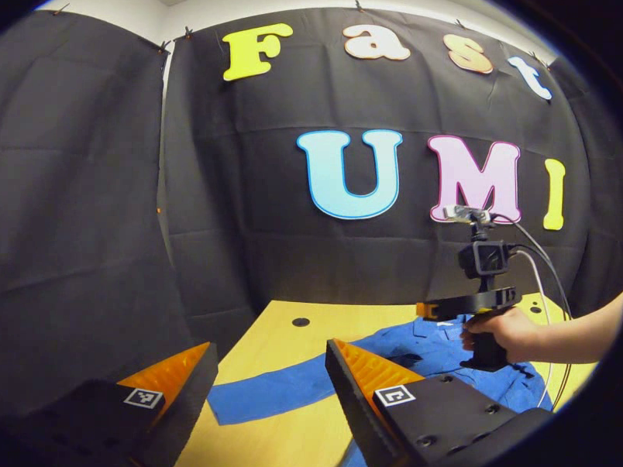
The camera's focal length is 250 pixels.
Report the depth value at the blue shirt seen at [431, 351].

50.0 cm

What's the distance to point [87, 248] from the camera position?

46.2 cm

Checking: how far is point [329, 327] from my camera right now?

66.4 cm

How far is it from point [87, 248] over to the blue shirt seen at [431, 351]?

94.4 cm

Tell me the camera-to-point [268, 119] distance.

74.2 cm

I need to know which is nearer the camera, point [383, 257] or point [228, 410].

point [228, 410]

